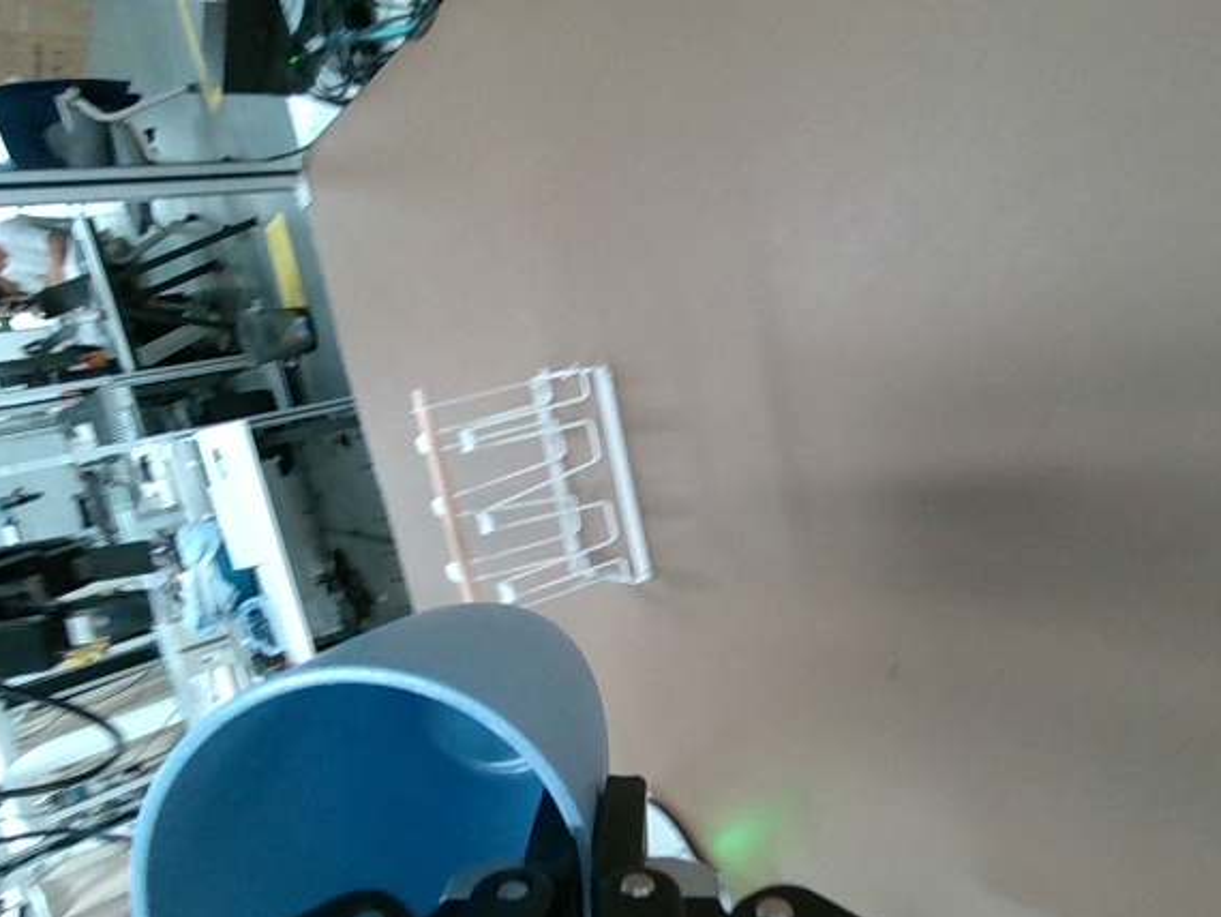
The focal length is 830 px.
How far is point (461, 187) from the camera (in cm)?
100.1
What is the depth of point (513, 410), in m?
1.052
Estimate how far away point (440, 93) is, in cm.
97.9
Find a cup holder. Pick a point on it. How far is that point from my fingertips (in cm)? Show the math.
Where the fingertips would meet: pixel (595, 819), depth ≈ 16.4 cm
Cup holder: pixel (528, 483), depth ≈ 106.8 cm
Forward = object depth - fingertip depth = 106.8 - 16.4 = 90.4 cm
Right of the fingertips ≈ -14.6 cm
Down from the fingertips ≈ -10.4 cm
Straight-line distance = sqrt(forward^2 + right^2 + down^2) = sqrt(90.4^2 + (-14.6)^2 + (-10.4)^2) = 92.2 cm
